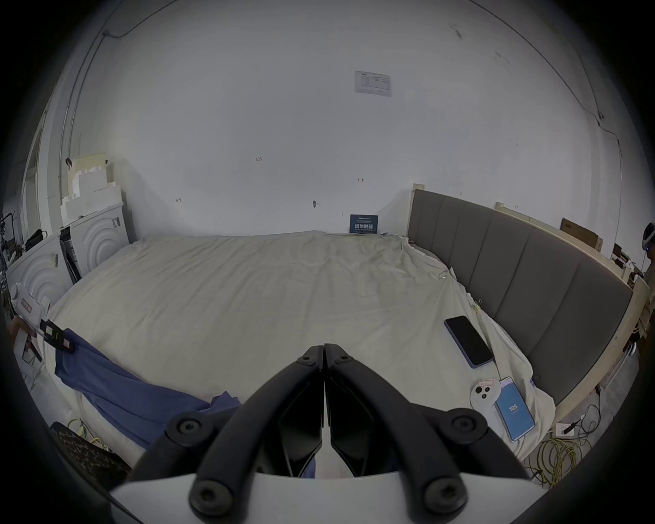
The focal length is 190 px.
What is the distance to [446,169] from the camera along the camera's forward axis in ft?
3.387

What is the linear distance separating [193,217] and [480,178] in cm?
207.7

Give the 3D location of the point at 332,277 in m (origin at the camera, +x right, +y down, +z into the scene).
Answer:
(0.017, 0.051, 0.674)

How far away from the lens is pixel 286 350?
1.295ft

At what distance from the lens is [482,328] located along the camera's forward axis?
15.54 inches

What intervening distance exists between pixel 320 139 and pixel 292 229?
57.5cm

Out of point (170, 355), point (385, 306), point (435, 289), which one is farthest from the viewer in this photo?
point (435, 289)

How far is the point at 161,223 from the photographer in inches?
44.28

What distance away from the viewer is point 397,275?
67.2cm

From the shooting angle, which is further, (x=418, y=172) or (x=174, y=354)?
(x=418, y=172)

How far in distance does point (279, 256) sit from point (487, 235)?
79.4cm

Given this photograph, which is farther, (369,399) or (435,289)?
(435,289)

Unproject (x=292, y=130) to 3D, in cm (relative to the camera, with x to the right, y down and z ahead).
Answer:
(-20.5, -75.9, 94.0)

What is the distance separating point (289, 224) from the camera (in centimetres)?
118.3

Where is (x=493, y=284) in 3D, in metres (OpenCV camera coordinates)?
(0.478, 0.062, 0.422)

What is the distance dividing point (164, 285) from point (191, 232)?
2.518 feet

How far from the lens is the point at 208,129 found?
88.5cm

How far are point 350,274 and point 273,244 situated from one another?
1.566 ft

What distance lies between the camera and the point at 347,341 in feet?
1.377

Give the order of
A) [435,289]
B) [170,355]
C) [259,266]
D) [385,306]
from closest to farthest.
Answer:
[170,355] → [385,306] → [435,289] → [259,266]

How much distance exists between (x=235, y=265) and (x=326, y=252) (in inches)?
15.61

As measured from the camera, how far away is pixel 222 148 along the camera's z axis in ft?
3.126

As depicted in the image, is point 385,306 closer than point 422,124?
Yes
